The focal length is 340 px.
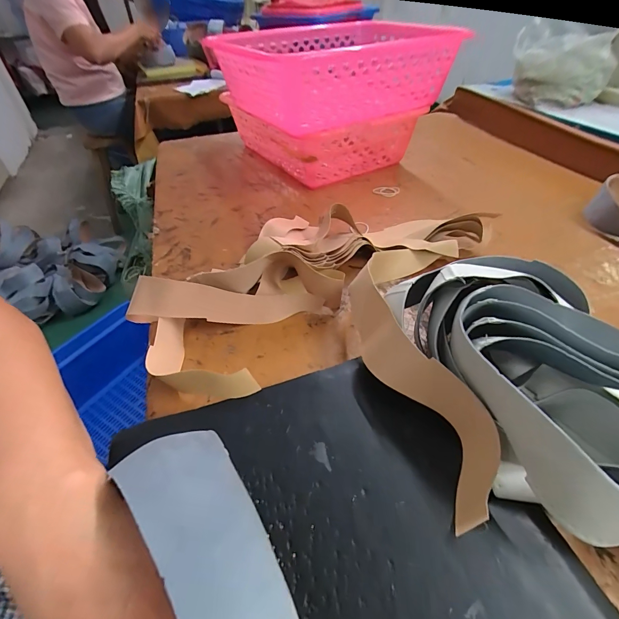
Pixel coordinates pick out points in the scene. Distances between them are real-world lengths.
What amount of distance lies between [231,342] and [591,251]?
1.787 ft

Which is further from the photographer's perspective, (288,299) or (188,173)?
(188,173)

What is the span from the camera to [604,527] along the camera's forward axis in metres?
0.22

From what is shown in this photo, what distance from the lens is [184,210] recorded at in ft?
2.06

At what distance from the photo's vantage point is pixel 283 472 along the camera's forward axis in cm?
27.9

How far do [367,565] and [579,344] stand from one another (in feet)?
0.74

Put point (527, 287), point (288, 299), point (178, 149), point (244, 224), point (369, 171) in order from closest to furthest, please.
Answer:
point (527, 287) → point (288, 299) → point (244, 224) → point (369, 171) → point (178, 149)

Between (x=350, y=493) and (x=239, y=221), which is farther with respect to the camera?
(x=239, y=221)

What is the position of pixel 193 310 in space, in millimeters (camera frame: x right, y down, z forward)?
(-135, 2, 391)

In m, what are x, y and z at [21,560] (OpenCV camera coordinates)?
(-0.152, 0.132, 0.177)

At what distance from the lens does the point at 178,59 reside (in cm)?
137.9

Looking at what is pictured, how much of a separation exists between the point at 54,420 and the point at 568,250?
2.136 ft

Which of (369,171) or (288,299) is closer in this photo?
(288,299)

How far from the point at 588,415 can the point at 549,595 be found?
13.4cm

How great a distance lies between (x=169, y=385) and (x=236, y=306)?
11.7 centimetres

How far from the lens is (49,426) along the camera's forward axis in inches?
9.10

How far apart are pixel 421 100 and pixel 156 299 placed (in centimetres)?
60.6

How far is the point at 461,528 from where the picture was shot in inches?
9.27

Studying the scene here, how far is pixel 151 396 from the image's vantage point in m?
0.36

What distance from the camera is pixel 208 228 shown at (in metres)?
0.58

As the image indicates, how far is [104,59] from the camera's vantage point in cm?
130.9

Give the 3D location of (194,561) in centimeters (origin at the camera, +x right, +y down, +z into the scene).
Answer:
(-5.5, 12.1, 16.2)

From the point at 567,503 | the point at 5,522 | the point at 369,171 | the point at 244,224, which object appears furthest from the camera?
the point at 369,171
